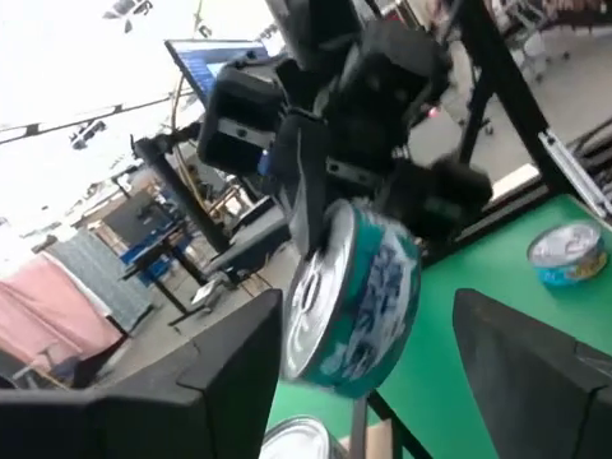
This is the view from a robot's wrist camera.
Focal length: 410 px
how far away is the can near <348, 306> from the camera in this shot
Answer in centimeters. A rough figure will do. Roughly 15cm.
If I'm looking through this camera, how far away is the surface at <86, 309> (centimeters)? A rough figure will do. Roughly 537cm.
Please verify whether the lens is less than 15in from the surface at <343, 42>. Yes.
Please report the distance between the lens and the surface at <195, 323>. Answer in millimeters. Roughly 4654mm.
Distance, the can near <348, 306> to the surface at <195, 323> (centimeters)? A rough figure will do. Roughly 478cm.
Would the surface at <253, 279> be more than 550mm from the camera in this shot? Yes.
